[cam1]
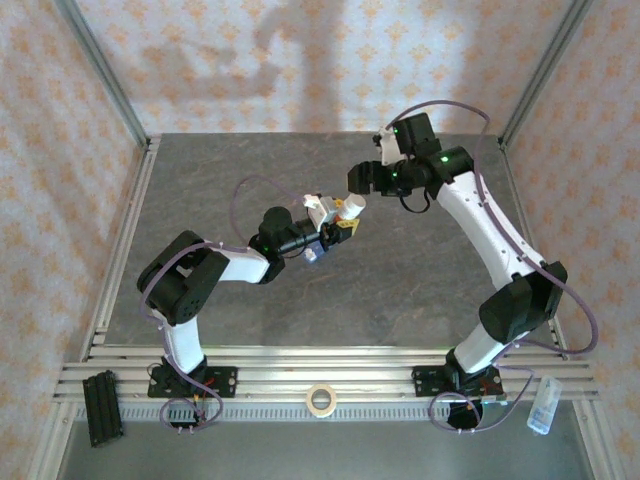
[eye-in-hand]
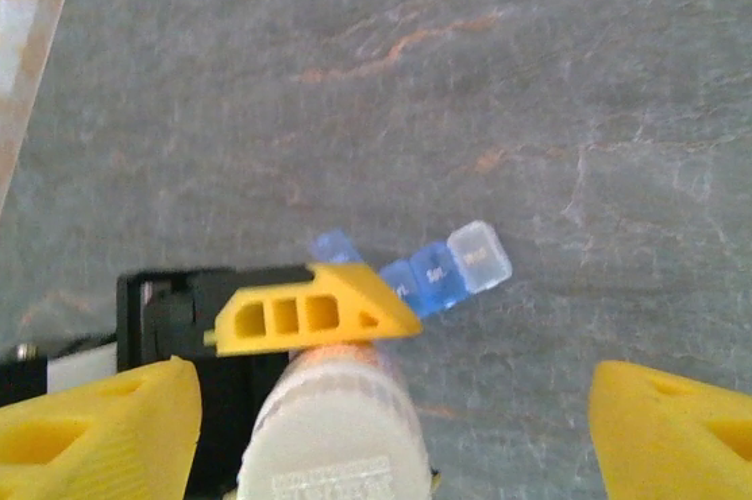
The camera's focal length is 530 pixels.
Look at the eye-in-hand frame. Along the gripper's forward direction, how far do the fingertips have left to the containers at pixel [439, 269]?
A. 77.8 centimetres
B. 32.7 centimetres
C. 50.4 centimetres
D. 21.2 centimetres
D
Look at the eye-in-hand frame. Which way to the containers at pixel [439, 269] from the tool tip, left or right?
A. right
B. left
A
